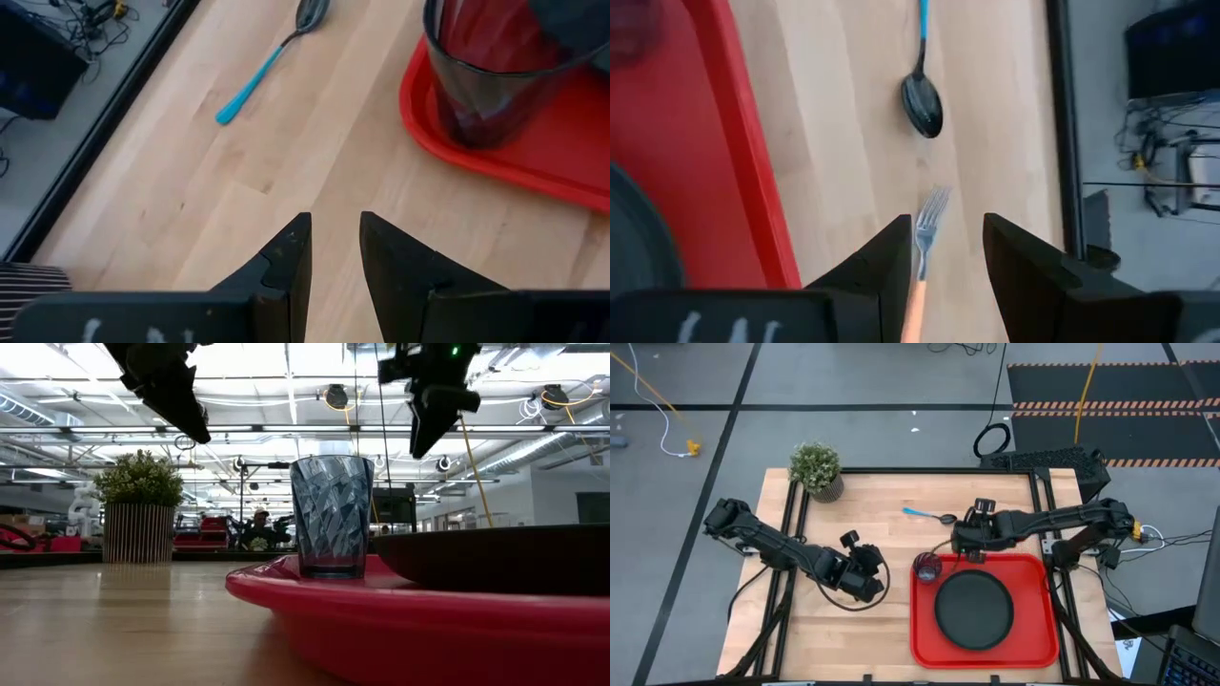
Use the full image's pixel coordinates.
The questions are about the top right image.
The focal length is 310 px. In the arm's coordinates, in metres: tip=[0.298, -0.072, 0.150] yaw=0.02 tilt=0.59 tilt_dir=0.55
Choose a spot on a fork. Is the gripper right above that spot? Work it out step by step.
Fork: at (922, 257)
Where the gripper would land: (834, 182)
Gap right in the picture ≈ 0.082 m
Gap up in the picture ≈ -0.076 m
Picture right, in the arm's axes = (cos(yaw), sin(yaw)) = (cos(0.02), sin(0.02)) = (1.000, 0.020)
Picture up, in the arm's axes = (-sin(yaw), cos(yaw)) = (-0.020, 1.000)
Move = gap right * picture right + gap up * picture up = 0.082 * (1.000, 0.020) + (-0.076) * (-0.020, 1.000) = (0.084, -0.074) m
New position = tip + move = (0.298, -0.072) + (0.084, -0.074) = (0.382, -0.146) m
Distance to move = sqrt(0.084^2 + (-0.074)^2) = 0.112 m
Lined up (within 0.02 m)? 0.112 >= 0.02, so no
